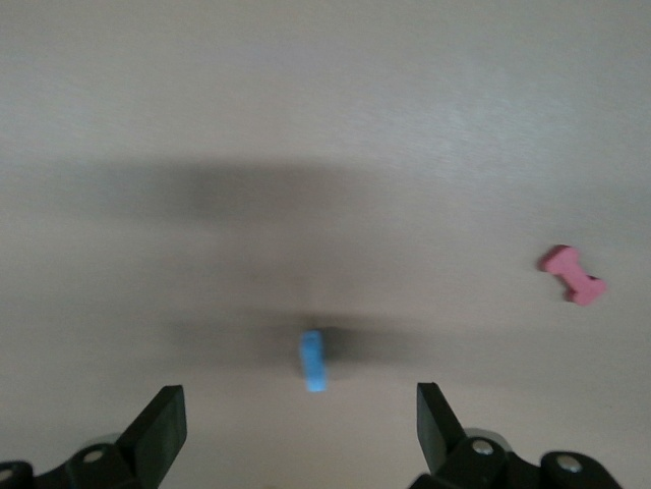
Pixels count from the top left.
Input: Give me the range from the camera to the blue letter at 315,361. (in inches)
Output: Around 8.4in.
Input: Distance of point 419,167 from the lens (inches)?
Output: It's about 8.0in away.
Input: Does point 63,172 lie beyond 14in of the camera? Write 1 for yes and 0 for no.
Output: 0
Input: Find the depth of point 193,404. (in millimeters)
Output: It's about 240mm away.
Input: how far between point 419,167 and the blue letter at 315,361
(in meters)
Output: Somewhere around 0.117m.
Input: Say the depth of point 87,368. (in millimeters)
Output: It's about 237mm away.
